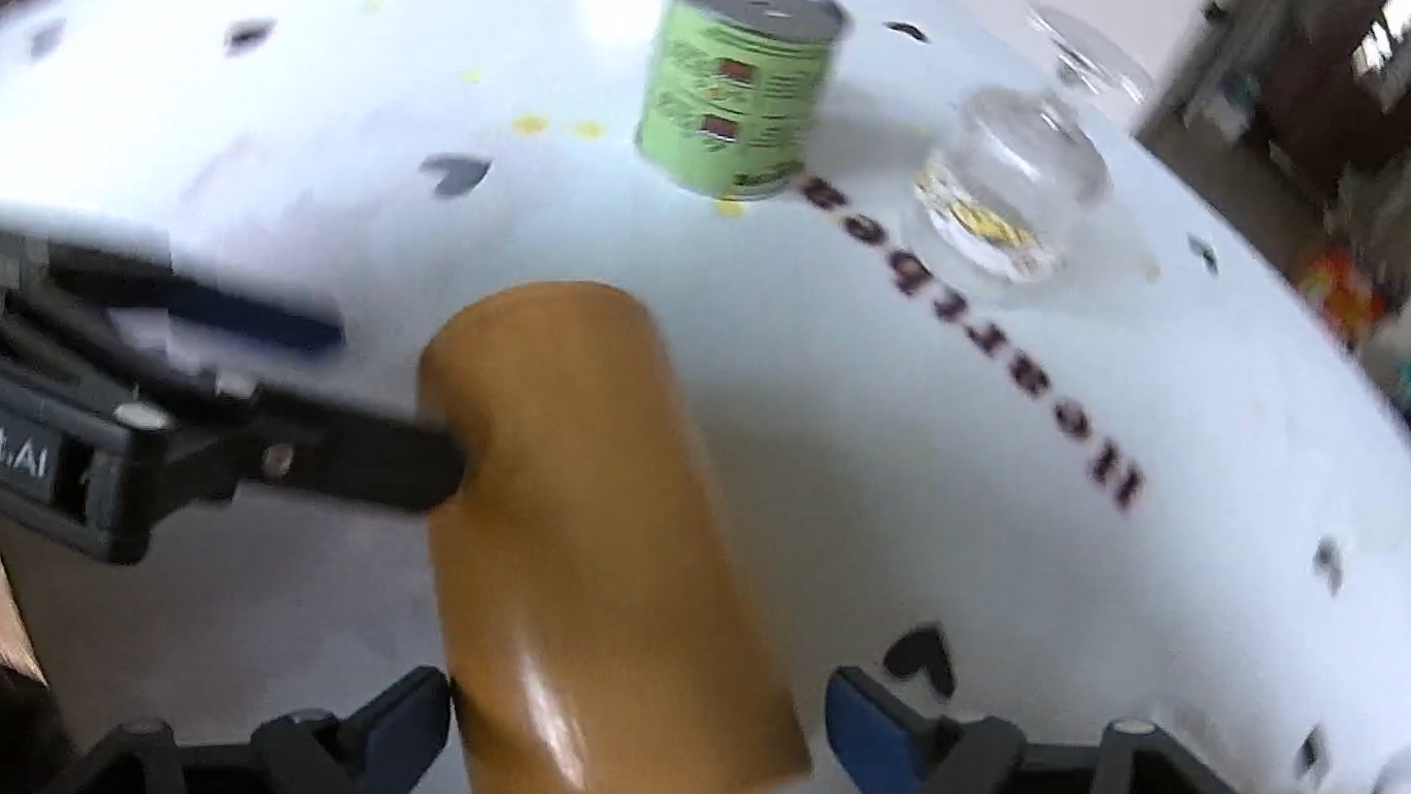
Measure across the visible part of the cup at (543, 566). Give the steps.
Physical span ≈ 5.3 cm
Edge pixels: (436, 594), (722, 522)
Span in the image = √((722 - 436)² + (594 - 522)²) = 295 px
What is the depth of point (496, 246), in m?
0.268
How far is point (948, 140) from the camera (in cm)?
27.6
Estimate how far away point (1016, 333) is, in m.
0.299
